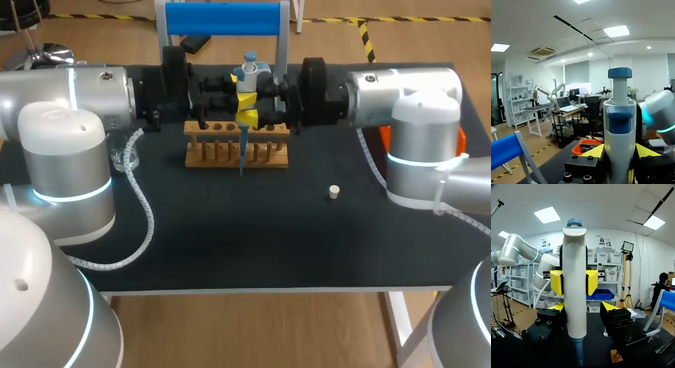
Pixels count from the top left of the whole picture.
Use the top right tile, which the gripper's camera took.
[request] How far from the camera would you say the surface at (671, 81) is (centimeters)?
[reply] The camera is 407.5 centimeters from the surface at (671, 81).
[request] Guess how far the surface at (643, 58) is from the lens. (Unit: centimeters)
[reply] Around 456.9 centimeters.
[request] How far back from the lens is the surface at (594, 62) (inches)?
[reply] Roughly 224.1 inches from the viewpoint.
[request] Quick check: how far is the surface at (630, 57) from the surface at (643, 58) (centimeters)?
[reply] The distance is about 60.3 centimeters.
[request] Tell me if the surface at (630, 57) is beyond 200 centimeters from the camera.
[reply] Yes.
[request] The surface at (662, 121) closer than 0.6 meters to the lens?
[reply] Yes.
